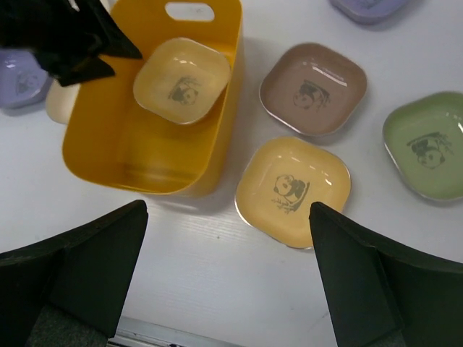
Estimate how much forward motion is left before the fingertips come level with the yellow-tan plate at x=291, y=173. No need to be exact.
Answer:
The yellow-tan plate at x=291, y=173 is 0.19 meters ahead.
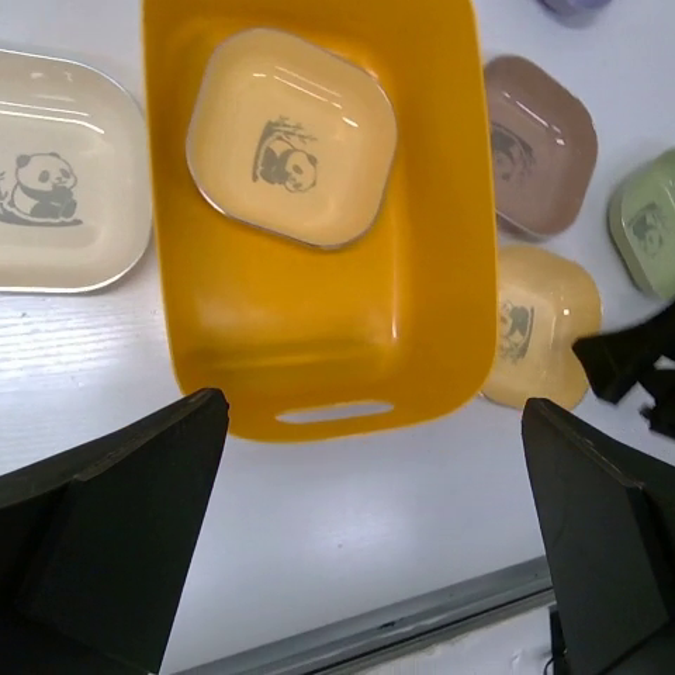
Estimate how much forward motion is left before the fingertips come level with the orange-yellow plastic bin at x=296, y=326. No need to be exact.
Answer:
The orange-yellow plastic bin at x=296, y=326 is 0.20 meters ahead.
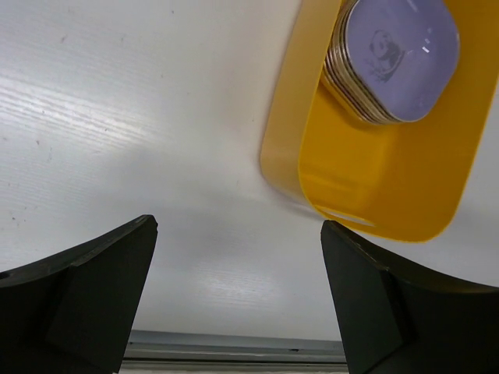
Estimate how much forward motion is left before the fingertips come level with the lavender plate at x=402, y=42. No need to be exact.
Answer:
The lavender plate at x=402, y=42 is 0.29 meters ahead.
